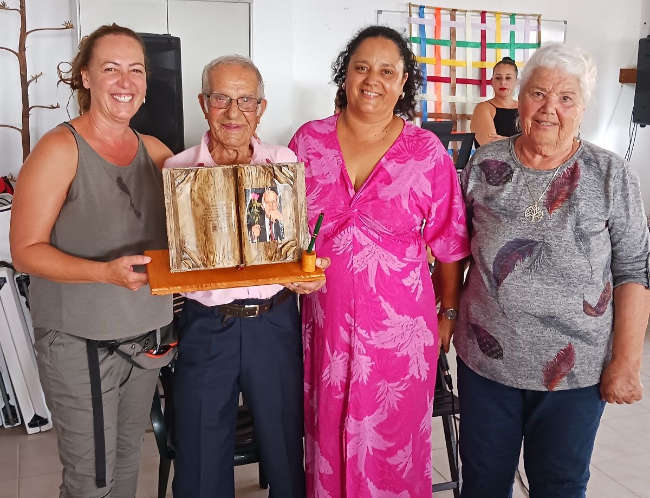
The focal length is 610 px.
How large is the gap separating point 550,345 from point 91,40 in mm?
1387

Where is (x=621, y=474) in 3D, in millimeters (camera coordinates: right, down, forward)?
(1237, 943, 2527)

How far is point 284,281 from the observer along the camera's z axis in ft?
4.64

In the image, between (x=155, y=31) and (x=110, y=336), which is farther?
(x=155, y=31)

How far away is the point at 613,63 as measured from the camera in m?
6.15

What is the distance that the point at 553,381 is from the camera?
1.53 m

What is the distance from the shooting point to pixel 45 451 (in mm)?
2725

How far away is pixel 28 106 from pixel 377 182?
3.13 metres

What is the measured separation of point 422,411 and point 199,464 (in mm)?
675

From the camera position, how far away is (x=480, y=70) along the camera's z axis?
5684mm

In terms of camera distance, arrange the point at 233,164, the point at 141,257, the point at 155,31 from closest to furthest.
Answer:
the point at 141,257 < the point at 233,164 < the point at 155,31

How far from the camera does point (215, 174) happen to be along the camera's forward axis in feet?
4.75

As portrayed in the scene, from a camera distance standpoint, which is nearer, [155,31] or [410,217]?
[410,217]

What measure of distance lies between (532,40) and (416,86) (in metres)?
4.55

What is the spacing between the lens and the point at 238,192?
1469 millimetres

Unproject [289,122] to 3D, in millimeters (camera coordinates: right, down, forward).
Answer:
(-273, -973, 4660)

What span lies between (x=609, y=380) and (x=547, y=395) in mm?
154

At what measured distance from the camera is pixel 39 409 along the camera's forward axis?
9.50 ft

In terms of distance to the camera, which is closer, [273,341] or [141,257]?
[141,257]

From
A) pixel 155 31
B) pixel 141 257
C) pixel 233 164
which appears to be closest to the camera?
pixel 141 257

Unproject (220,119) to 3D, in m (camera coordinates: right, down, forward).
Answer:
(-0.27, -0.34, 1.58)

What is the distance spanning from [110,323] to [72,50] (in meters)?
3.30

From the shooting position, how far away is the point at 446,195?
1.72 meters
